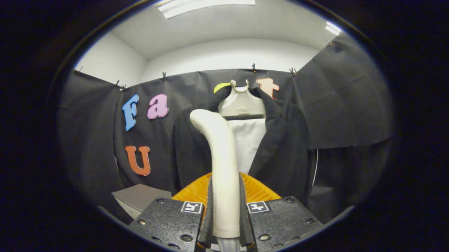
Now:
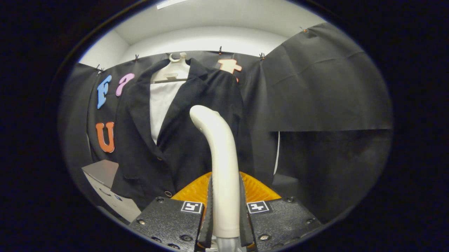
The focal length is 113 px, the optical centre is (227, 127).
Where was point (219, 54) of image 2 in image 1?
[254, 72]
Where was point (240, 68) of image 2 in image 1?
[277, 87]
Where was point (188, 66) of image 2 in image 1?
[258, 99]
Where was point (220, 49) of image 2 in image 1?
[253, 66]
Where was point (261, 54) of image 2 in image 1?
[292, 69]
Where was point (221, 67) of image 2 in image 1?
[261, 87]
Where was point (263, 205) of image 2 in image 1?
on the gripper
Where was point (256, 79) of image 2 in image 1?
[293, 97]
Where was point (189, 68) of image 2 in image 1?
[262, 101]
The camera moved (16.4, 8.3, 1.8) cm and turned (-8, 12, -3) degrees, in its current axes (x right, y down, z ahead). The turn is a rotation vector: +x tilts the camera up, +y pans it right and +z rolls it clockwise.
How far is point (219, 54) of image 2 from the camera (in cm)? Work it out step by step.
Match in image 1: (254, 72)
Lens distortion: too large to triangulate
Depth by eye ≈ 80.2 cm
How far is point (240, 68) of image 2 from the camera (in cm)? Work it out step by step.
Match in image 1: (277, 87)
Lens distortion: too large to triangulate
Depth by eye ≈ 83.1 cm
